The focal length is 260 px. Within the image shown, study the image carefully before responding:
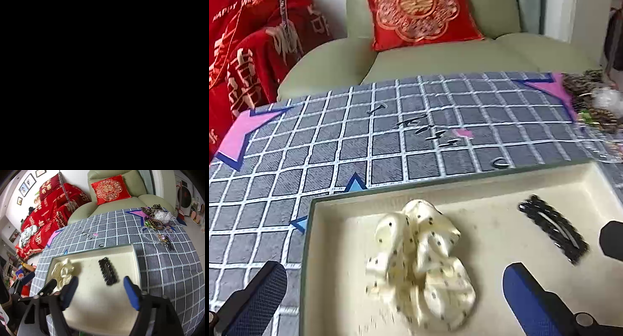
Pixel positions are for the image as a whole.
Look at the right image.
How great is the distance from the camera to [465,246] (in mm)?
208

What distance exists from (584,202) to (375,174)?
9.10 inches

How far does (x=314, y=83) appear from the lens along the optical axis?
0.613m

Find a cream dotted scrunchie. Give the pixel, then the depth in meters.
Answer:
(424, 267), 0.168 meters

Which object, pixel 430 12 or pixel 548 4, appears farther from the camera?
pixel 548 4

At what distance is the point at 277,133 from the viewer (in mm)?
355

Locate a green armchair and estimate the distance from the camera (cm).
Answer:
[492, 7], 93.2 cm

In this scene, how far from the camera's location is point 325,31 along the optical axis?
1.271m

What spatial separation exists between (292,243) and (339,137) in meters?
0.158

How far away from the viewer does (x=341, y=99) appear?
1.335ft

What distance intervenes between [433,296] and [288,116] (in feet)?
1.200

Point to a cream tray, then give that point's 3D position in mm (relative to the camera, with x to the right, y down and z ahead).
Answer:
(600, 188), at (197, 16, 223)

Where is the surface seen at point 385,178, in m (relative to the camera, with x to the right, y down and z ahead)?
(-0.033, 0.011, 0.273)

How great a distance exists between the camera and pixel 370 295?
0.181 m

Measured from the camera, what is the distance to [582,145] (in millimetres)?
298

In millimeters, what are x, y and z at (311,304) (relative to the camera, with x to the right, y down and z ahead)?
(-75, 98, 156)

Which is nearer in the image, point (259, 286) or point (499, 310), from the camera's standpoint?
point (259, 286)

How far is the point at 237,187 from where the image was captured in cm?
27.7

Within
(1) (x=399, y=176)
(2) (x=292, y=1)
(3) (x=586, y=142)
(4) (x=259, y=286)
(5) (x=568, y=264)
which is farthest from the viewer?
(2) (x=292, y=1)

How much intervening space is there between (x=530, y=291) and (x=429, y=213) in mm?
111

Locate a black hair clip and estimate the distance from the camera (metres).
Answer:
[554,228], 0.209 metres
